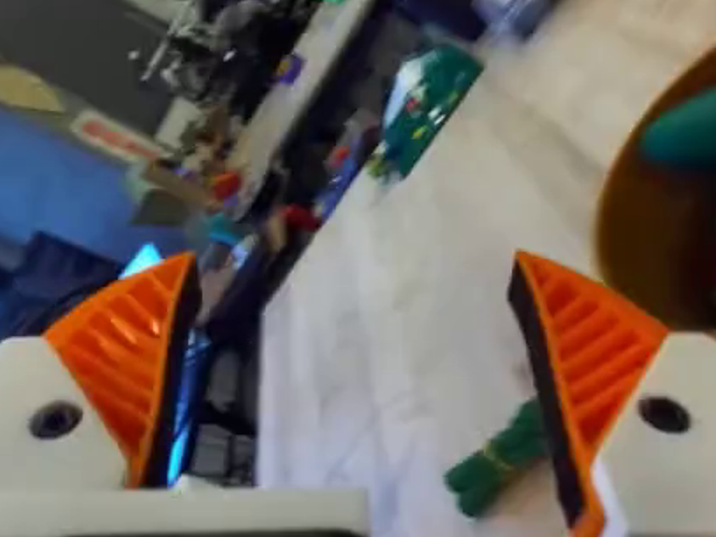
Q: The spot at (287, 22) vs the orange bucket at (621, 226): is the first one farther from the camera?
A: Yes
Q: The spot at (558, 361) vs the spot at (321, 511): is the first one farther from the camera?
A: Yes
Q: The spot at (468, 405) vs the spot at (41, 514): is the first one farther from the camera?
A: Yes
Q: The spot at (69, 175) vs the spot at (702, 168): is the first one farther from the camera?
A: Yes
